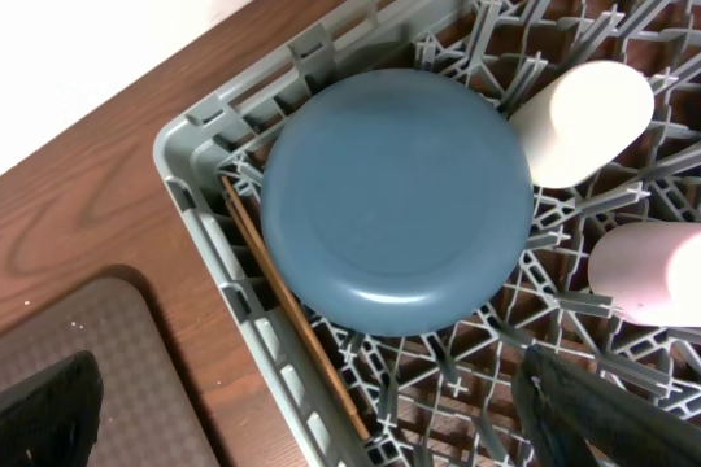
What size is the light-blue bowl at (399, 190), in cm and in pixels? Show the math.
True size ≈ 17.7 cm
Opposite edges: (262, 203), (531, 203)
Size in the image = 531 - 262 = 269 px
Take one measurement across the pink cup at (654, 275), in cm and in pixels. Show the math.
True size ≈ 6.7 cm
Opposite edges: (654, 222), (654, 324)
Size in the image = 324 - 222 = 102 px
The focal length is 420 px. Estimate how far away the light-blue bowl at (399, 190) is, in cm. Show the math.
Distance = focal length * true size / size in the image = 420 * 17.7 / 269 = 27.6 cm
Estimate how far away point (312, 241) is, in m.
0.282
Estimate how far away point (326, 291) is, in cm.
28.6
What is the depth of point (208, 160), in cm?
38.6
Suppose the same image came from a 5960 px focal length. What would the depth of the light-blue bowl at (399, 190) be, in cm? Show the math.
Distance = focal length * true size / size in the image = 5960 * 17.7 / 269 = 392.2 cm
